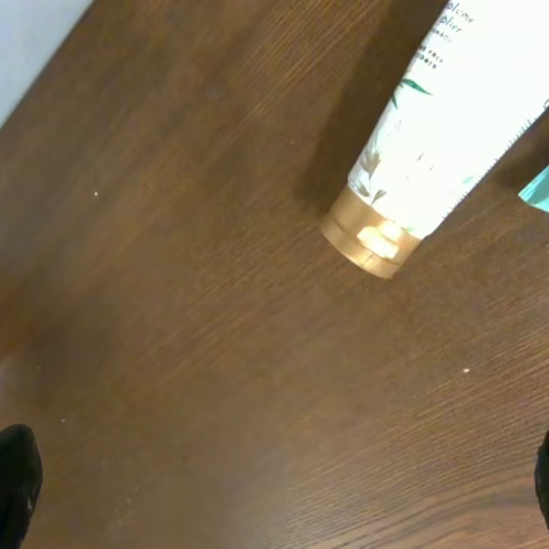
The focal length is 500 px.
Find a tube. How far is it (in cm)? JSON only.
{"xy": [505, 48], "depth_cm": 20.8}
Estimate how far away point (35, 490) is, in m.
0.096
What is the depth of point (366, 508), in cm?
30.9
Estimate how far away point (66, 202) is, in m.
0.377
